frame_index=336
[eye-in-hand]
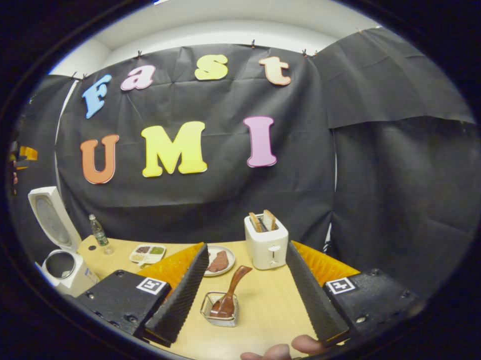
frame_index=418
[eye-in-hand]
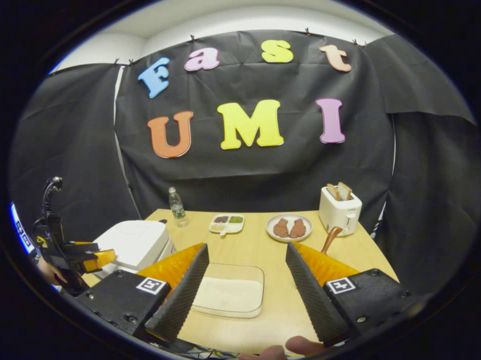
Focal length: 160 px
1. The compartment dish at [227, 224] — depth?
0.732 m
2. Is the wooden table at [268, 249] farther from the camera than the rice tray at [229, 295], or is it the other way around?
The wooden table
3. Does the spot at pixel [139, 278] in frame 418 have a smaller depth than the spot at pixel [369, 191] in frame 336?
Yes
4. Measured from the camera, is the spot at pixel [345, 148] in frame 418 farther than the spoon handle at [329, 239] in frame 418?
Yes
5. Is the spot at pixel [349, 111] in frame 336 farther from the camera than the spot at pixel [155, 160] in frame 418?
No
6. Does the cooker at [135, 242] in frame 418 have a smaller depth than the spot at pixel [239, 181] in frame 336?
Yes
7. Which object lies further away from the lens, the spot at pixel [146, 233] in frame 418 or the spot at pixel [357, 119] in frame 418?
The spot at pixel [357, 119] in frame 418
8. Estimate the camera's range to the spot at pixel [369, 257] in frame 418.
0.365 m
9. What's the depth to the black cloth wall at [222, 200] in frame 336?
0.824 m
